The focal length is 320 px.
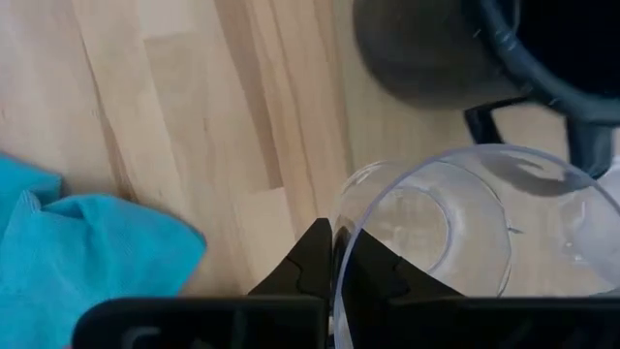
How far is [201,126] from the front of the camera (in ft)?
0.941

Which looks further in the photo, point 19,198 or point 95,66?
point 95,66

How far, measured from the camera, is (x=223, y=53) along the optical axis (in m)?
0.279

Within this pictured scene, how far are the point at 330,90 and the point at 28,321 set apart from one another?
32.0 centimetres

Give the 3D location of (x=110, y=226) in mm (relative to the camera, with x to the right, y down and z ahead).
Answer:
(-161, 40, 255)

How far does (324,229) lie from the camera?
0.313ft

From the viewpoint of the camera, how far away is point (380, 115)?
1.019 ft

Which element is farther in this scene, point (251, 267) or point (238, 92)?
point (251, 267)

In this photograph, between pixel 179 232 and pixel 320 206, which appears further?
pixel 320 206

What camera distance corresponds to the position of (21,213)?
233 mm

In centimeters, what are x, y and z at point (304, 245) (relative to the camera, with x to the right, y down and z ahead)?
(-0.1, 1.8, 8.2)

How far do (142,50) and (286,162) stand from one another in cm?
15.7

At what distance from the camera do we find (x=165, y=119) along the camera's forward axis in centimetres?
28.1

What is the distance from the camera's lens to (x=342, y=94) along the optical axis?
301 millimetres

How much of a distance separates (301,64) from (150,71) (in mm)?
133

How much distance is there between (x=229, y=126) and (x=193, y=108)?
0.035 meters

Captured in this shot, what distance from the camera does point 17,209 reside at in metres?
0.235
